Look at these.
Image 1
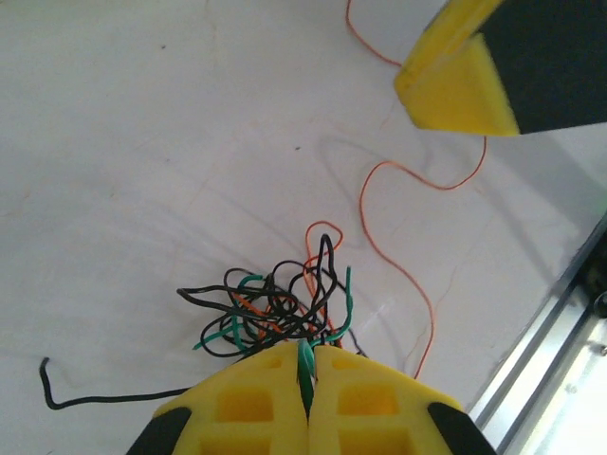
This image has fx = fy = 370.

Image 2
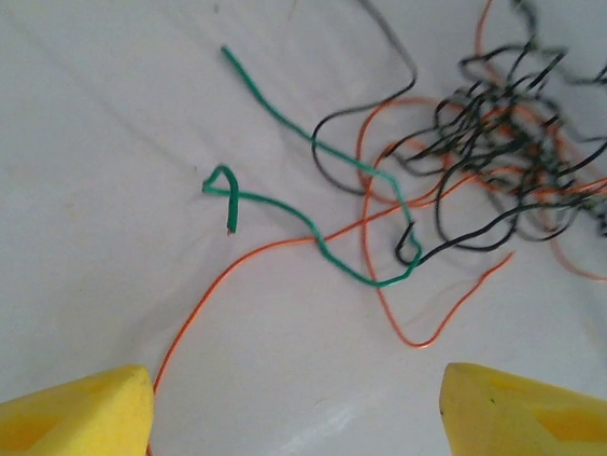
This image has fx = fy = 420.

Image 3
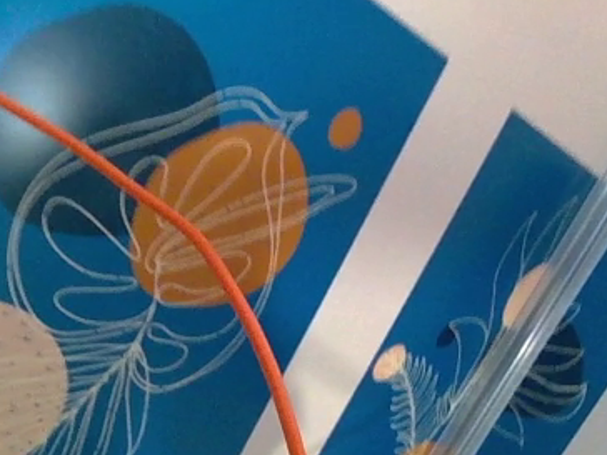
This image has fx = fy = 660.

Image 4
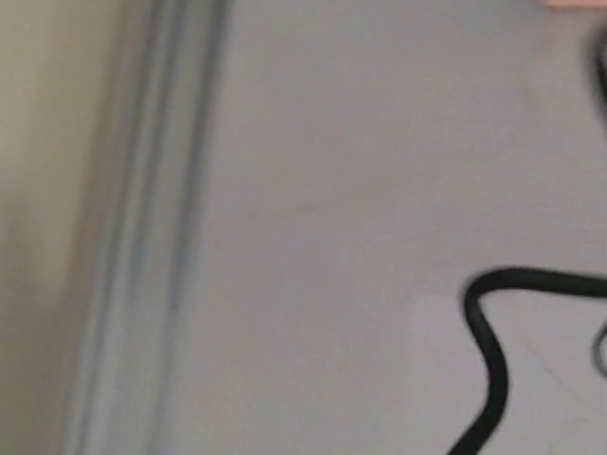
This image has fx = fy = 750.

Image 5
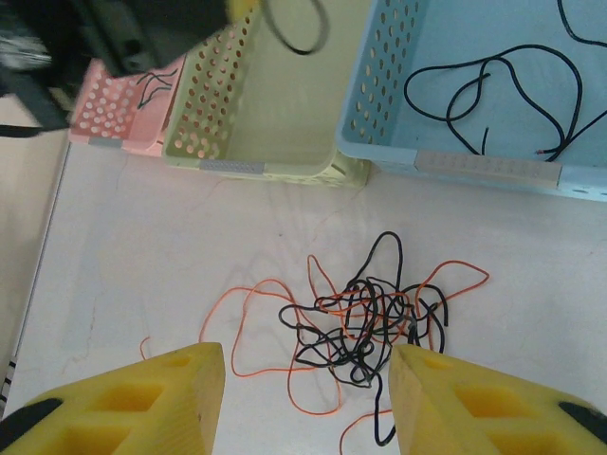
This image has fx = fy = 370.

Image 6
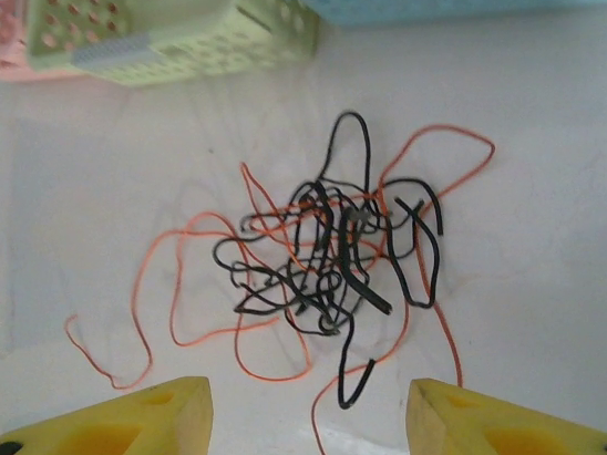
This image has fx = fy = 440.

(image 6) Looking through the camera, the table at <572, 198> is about 20 centimeters away.
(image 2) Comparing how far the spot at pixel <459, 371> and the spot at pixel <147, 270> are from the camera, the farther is the spot at pixel <147, 270>.
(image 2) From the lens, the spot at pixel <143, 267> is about 16 centimeters away.
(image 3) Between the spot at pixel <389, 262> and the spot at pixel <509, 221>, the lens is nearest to the spot at pixel <389, 262>.
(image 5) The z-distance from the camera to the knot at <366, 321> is 31 centimeters.
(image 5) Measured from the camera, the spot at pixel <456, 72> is 32 centimeters away.
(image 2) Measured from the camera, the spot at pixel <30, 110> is 15 centimeters away.
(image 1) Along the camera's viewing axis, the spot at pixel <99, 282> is 21 centimeters out.
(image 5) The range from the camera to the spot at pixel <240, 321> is 39 centimeters.
